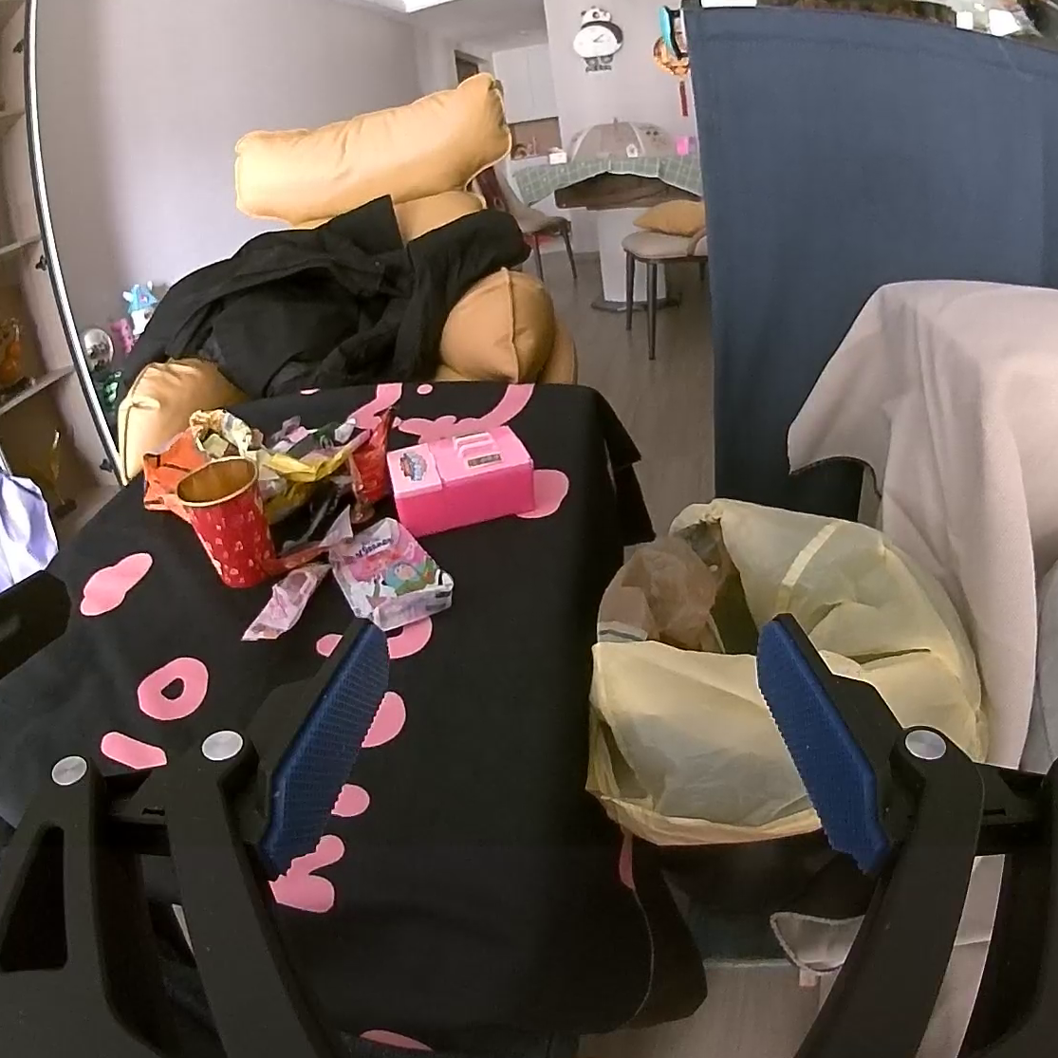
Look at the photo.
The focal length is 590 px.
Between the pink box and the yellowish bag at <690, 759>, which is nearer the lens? the yellowish bag
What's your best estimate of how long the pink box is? 10.8 centimetres
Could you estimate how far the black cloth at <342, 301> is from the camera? 85.8 centimetres
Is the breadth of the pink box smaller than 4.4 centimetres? nope
